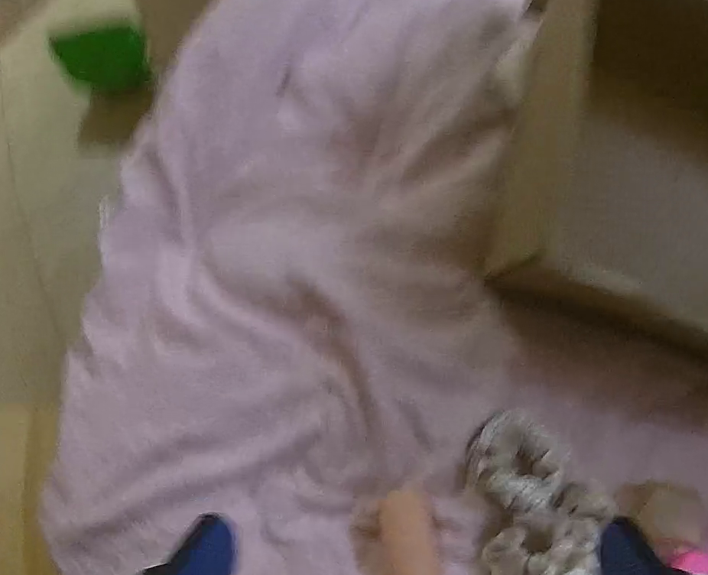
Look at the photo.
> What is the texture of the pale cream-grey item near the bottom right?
Bunched and ruffled
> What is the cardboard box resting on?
The cardboard box is resting on the pink cloth.
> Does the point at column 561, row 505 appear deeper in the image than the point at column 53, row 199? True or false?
False.
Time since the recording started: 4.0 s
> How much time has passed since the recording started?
4.0 s
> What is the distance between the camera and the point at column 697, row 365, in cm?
20.5 centimeters.
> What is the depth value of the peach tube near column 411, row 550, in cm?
16.0 centimeters.
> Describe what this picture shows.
A rumpled pale pink cloth is spread over a light surface, with an open cardboard box, a pale bunched scrunchie-like item, a peach tube-shaped object and a green object around it, and dark blue gripper tips at the bottom edge.
